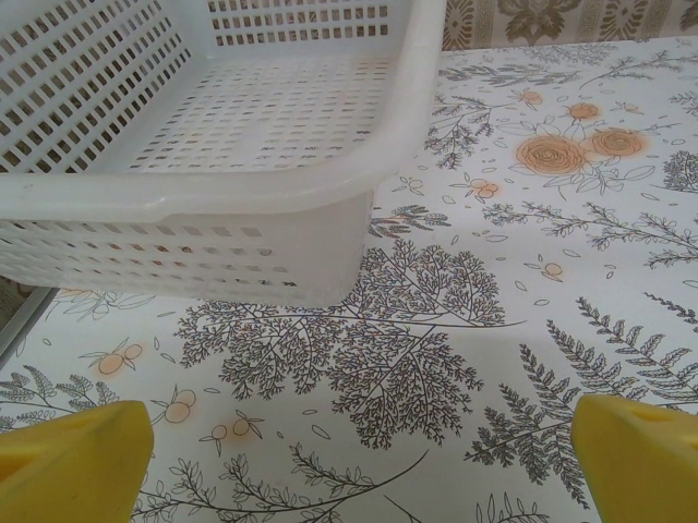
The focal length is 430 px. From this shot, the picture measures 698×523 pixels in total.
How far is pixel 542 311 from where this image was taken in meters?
0.189

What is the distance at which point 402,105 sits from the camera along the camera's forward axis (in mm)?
119

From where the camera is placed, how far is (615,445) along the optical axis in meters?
0.079

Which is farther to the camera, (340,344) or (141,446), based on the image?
(340,344)

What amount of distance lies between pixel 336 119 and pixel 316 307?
0.564 feet

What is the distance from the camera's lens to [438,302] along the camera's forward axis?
0.655ft

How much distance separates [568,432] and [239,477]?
12.4cm

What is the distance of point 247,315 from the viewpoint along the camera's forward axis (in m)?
0.209

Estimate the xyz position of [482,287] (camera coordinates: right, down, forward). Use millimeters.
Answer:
(62, 12, 202)

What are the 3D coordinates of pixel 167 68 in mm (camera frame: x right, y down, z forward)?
(-158, -166, 360)

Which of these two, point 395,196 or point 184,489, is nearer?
point 184,489

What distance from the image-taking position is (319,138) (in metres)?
0.302

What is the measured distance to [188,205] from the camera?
0.104m

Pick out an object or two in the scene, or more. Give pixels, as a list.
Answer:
- white mesh basket [218,202]

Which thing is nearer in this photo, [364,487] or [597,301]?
[364,487]

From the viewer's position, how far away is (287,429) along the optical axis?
0.555 feet

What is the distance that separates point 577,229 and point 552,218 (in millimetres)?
14

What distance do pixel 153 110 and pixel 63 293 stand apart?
0.173 meters
